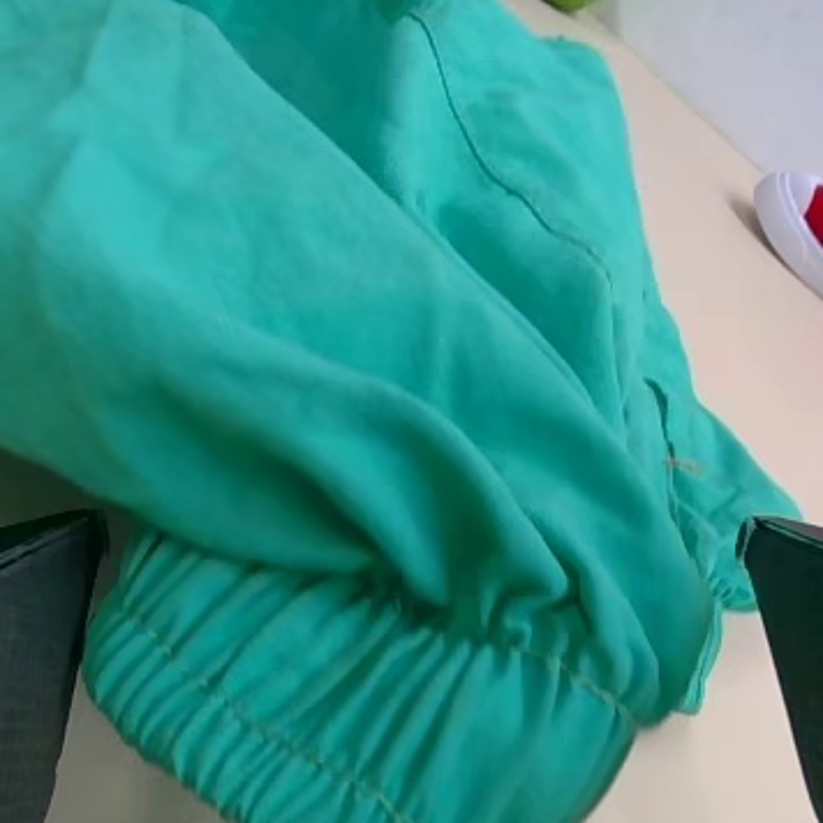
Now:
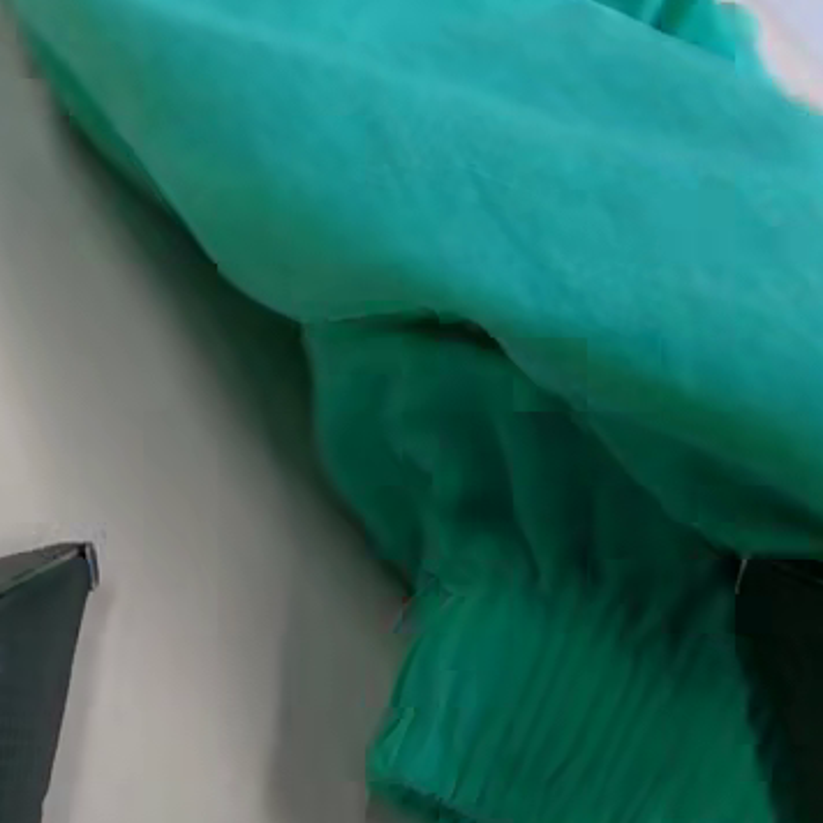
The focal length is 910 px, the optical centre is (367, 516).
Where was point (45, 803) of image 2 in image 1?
on the gripper
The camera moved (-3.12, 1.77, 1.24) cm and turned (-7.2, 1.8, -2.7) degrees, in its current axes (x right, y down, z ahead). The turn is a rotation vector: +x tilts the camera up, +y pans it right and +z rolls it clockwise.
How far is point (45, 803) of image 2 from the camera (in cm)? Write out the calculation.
Match in image 1: it moves with the camera, so can't triangulate
Depth ≈ 8.7 cm
